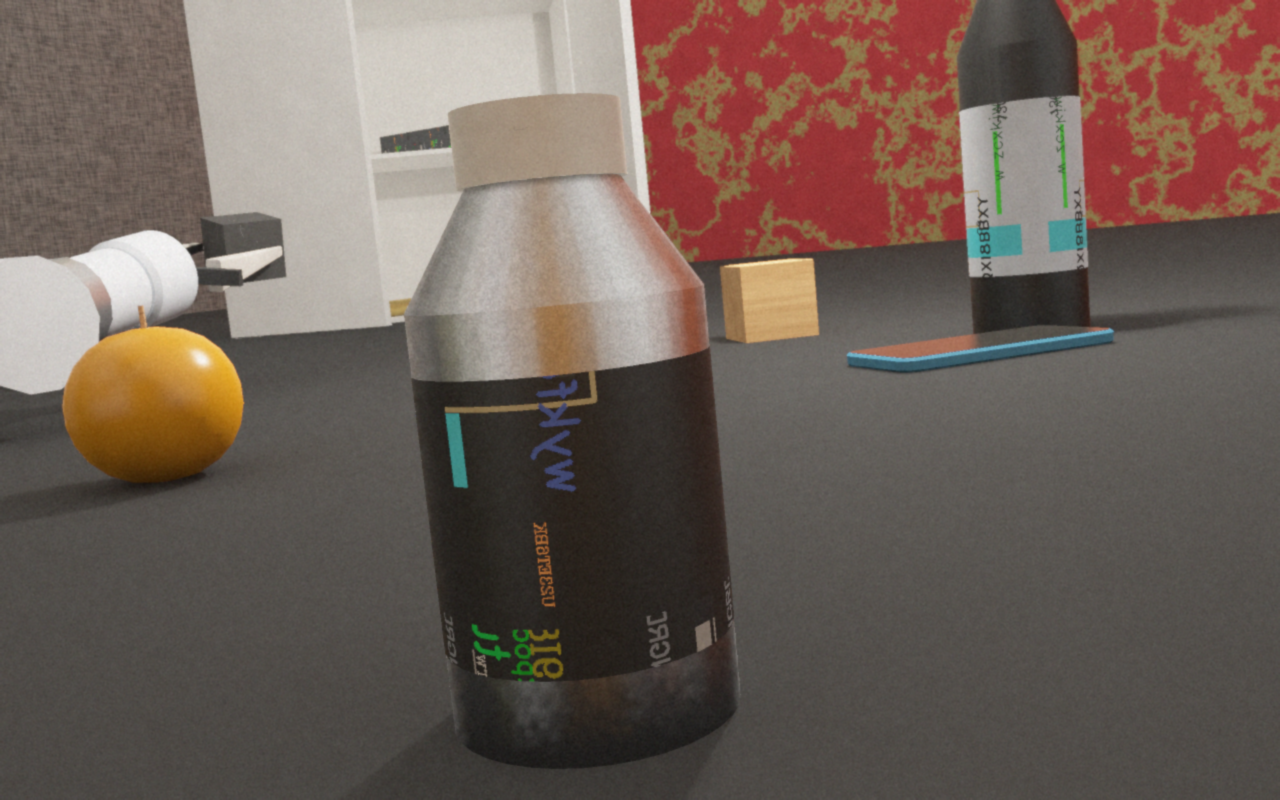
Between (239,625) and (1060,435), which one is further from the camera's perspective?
(1060,435)

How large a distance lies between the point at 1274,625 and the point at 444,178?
6.447ft

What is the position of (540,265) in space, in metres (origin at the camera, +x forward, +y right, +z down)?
(0.186, -0.016, -0.021)

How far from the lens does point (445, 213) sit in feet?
6.864

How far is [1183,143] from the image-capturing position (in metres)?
3.273

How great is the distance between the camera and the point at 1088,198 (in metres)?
3.447

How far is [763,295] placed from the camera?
2.988 feet

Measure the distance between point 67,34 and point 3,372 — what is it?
3433 mm

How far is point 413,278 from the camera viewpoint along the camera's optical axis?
209.7cm

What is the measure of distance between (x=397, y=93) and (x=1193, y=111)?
229.1cm

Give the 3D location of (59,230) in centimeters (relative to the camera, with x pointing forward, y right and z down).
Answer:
(362.6, -178.1, -52.0)

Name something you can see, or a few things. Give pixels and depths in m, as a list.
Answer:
- bottle (569, 450): 0.186 m

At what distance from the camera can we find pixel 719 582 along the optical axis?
0.205 m

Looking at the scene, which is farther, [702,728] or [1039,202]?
[1039,202]

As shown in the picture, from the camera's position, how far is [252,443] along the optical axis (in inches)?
24.41

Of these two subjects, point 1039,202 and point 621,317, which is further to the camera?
point 1039,202

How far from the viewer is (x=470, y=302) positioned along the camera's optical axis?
187 mm

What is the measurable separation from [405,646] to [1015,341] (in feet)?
1.621
